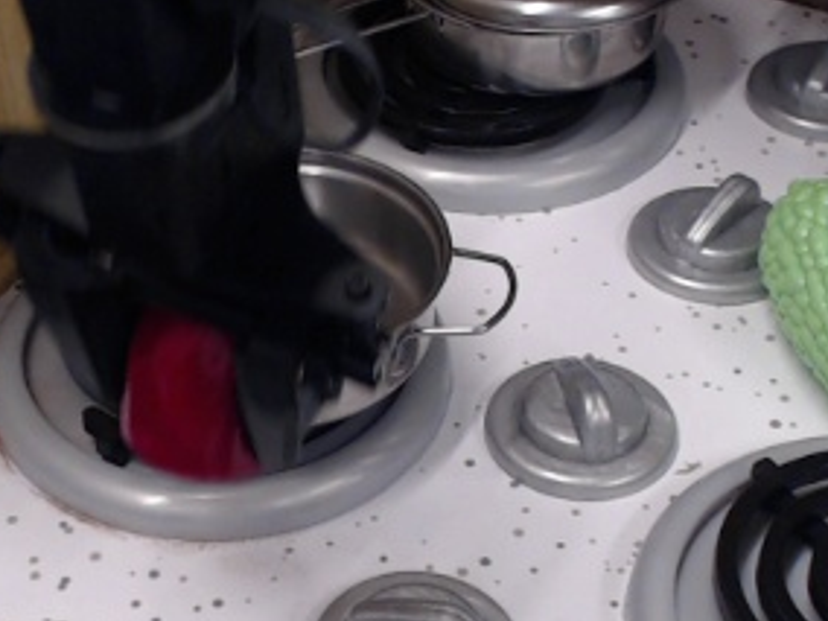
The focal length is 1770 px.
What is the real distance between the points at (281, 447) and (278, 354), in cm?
3.6
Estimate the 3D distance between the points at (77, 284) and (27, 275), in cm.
1.2
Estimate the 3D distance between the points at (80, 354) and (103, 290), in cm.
1.6
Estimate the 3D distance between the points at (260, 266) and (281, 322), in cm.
1.5
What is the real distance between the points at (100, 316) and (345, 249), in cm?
7.5
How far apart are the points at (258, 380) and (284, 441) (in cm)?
2.3
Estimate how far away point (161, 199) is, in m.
0.348
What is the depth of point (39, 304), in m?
0.404
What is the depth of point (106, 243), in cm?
37.1
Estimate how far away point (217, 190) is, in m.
0.357
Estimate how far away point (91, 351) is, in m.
0.417
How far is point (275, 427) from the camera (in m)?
0.394
